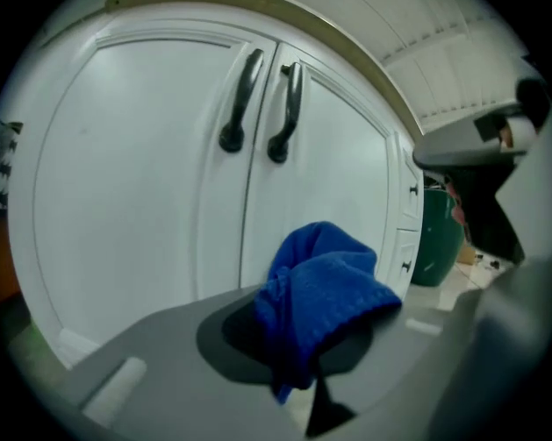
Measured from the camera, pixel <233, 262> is 97 mm away.
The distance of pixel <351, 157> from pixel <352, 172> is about 20 mm.
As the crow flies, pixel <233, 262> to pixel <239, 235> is 22 mm.
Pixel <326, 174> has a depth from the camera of 129 mm.
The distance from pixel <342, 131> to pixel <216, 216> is 175 mm.
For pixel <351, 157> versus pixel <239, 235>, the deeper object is pixel <351, 157>.
